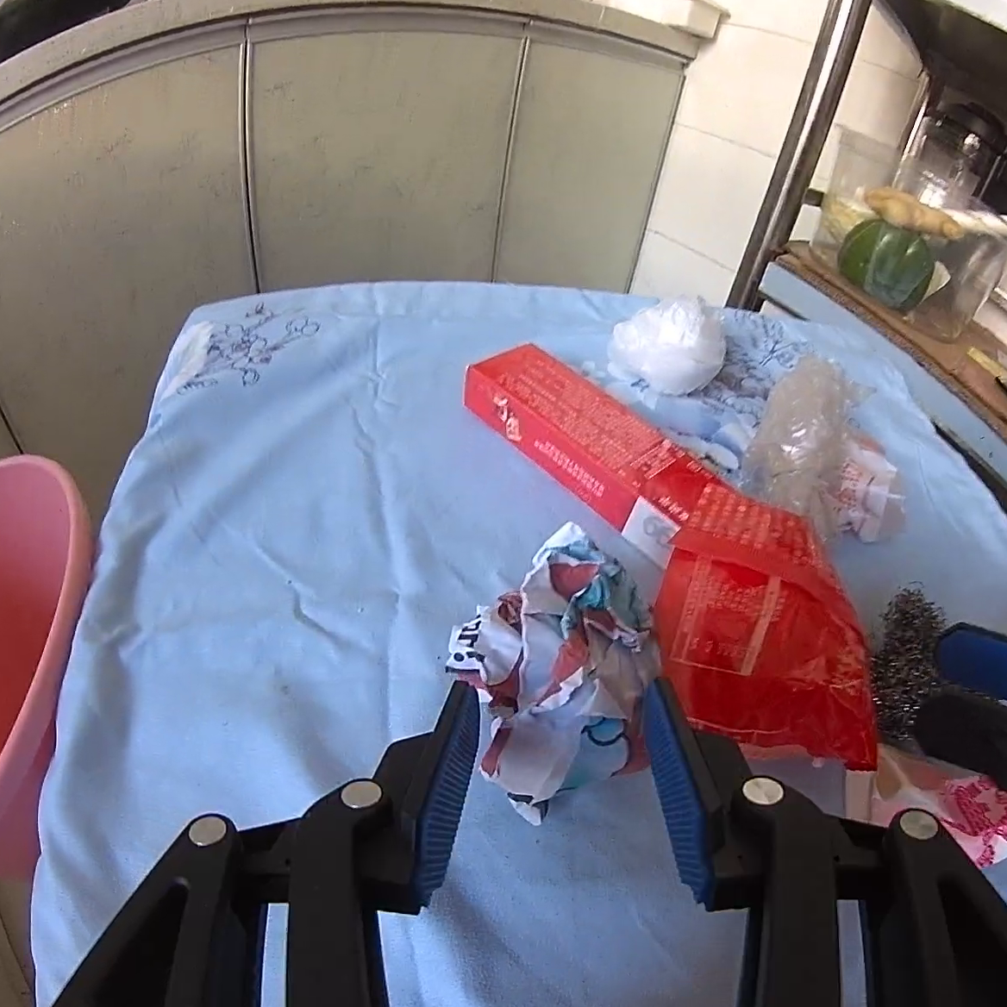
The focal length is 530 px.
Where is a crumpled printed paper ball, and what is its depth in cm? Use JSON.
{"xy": [566, 655], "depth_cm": 12.5}
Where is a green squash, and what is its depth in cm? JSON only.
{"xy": [886, 258], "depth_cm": 36.5}
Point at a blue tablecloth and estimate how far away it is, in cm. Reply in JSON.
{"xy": [294, 526], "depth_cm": 19.4}
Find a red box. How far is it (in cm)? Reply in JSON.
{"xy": [570, 424], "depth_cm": 22.1}
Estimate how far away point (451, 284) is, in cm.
30.8
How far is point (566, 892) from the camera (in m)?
0.132
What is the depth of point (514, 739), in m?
0.126
